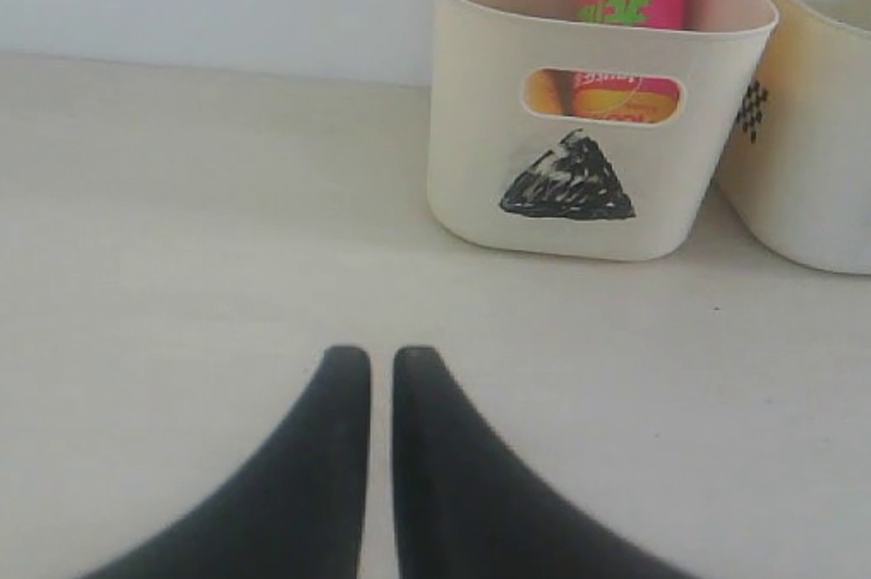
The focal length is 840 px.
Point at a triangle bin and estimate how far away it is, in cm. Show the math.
Location: (472, 96)
Edges: (433, 69), (741, 102)
Span in pixels = √((741 − 433)² + (102 − 69)²) = 310 px
Actual span ≈ 15.9 cm
Depth = focal length × actual span / span in pixels = 840 × 15.9 / 310 = 43.1 cm
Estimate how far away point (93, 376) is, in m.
0.381
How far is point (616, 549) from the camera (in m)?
0.067
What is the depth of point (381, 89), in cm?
67.1
